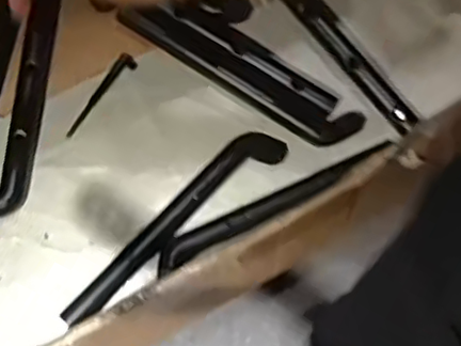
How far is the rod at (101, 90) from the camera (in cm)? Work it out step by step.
Edge pixels: (136, 60), (66, 134)
Physical span ~ 9.5 cm
Span in pixels = sqrt((136 - 66)**2 + (134 - 60)**2) = 102 px
Focal length ~ 670 px
Distance from the camera = focal length * physical span / span in pixels = 670 * 9.5 / 102 = 62.4 cm
